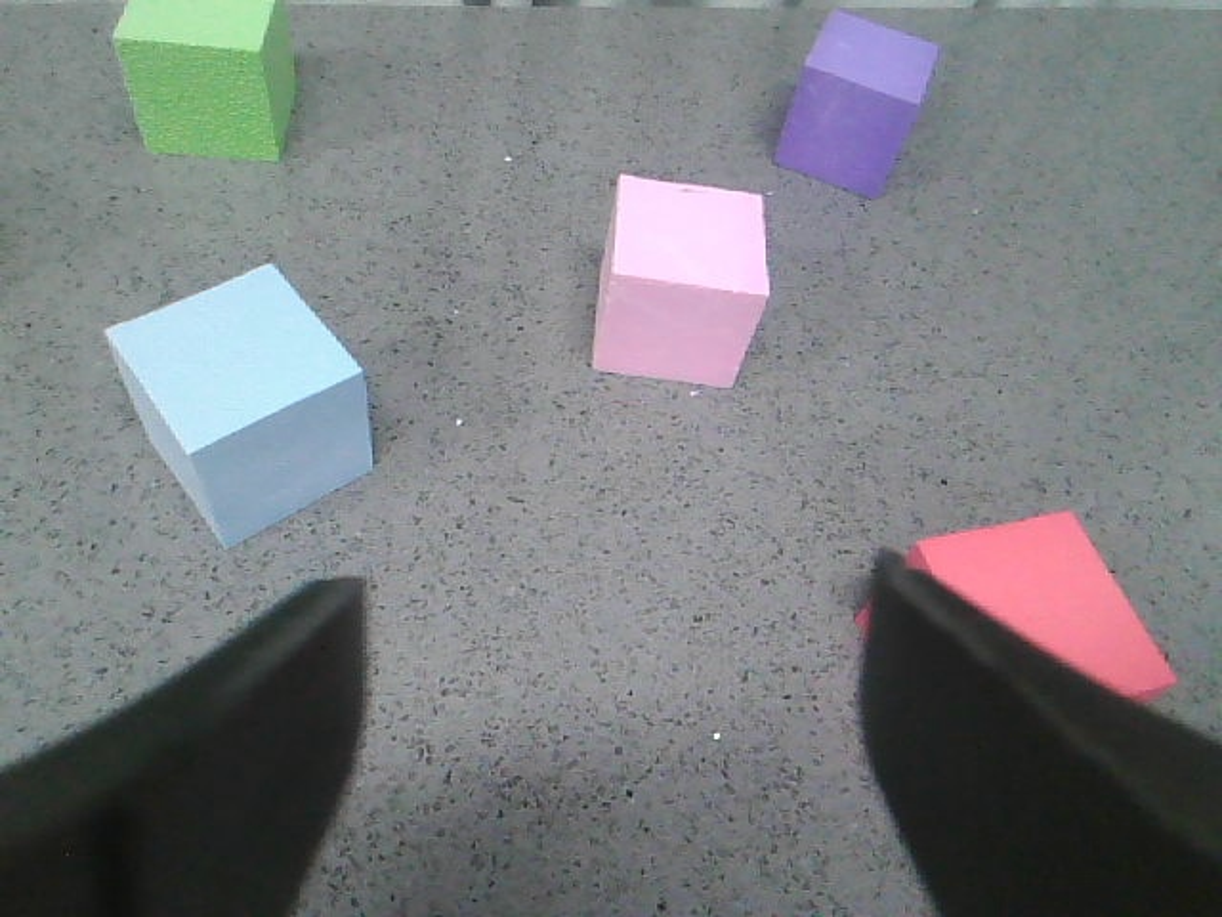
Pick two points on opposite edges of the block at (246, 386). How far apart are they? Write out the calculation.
True span: about 8.1 cm
Endpoints: (197, 295), (308, 502)
Span in pixels = sqrt((308 - 197)^2 + (502 - 295)^2) = 235 px
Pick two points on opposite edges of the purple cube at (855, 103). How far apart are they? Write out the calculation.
True span: about 5.8 cm
Endpoints: (799, 84), (911, 123)
Span in pixels = sqrt((911 - 799)^2 + (123 - 84)^2) = 119 px
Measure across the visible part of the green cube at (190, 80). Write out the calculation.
True span: about 7.7 cm
Endpoints: (126, 80), (294, 80)
Span in pixels = 294 - 126 = 168 px
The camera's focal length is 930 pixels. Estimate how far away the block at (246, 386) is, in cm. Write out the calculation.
Distance = focal length * true span / span in pixels = 930 * 8.1 / 235 = 32.1 cm
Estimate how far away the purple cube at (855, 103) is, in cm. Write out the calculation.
Distance = focal length * true span / span in pixels = 930 * 5.8 / 119 = 45.3 cm
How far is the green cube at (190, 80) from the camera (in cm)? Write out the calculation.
Distance = focal length * true span / span in pixels = 930 * 7.7 / 168 = 42.6 cm
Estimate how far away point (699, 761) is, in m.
0.311
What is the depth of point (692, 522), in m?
0.366
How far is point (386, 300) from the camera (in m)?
0.412
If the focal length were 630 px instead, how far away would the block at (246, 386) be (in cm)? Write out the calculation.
Distance = focal length * true span / span in pixels = 630 * 8.1 / 235 = 21.7 cm
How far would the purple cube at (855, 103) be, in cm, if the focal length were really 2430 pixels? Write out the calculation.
Distance = focal length * true span / span in pixels = 2430 * 5.8 / 119 = 118.4 cm
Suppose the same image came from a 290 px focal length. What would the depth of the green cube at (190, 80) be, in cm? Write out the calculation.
Distance = focal length * true span / span in pixels = 290 * 7.7 / 168 = 13.3 cm
